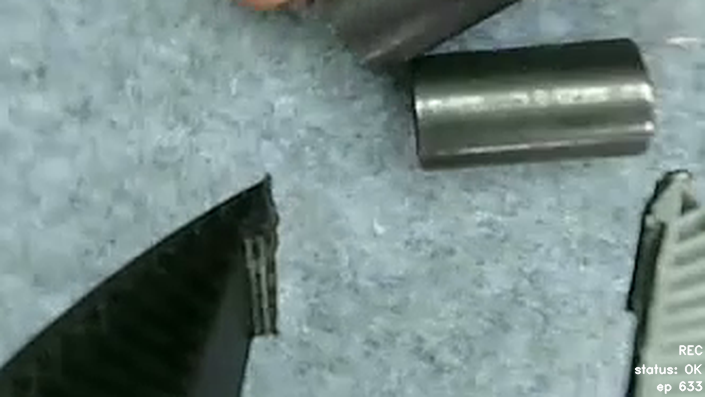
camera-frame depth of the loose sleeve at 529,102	0.14 meters
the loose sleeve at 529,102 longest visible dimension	0.03 meters
